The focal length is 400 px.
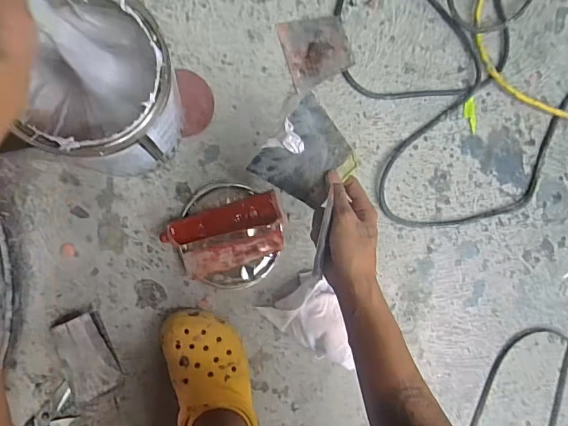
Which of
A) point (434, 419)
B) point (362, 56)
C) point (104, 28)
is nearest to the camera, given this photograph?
point (434, 419)

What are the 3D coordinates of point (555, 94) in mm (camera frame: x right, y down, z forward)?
(441, -192, 661)

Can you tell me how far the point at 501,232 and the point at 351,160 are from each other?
35.0 centimetres

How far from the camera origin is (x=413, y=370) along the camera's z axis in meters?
0.396

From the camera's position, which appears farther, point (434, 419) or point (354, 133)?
point (354, 133)

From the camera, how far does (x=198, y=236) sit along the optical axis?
0.561 meters

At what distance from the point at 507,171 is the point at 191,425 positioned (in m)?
0.605

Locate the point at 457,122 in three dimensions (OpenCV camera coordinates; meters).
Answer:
(0.275, -0.144, 0.641)

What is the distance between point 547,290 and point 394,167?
34.0 cm

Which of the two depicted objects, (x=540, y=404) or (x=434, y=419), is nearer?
(x=434, y=419)

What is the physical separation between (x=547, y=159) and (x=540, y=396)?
15.79 inches

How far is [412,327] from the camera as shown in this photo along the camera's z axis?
2.085ft

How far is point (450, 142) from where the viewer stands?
64.3 cm

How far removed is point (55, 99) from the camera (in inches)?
16.83

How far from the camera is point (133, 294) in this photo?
0.566m

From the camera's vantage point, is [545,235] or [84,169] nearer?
[84,169]

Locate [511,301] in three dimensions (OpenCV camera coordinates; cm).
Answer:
(37.7, 14.8, 66.0)

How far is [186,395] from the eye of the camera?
519 millimetres

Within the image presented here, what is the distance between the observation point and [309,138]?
46.7 cm

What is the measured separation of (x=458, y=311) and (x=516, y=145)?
286mm

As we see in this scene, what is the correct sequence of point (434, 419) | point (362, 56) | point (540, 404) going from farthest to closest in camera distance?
1. point (540, 404)
2. point (362, 56)
3. point (434, 419)

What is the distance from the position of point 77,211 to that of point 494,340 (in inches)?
26.84

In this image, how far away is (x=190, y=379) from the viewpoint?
1.707ft
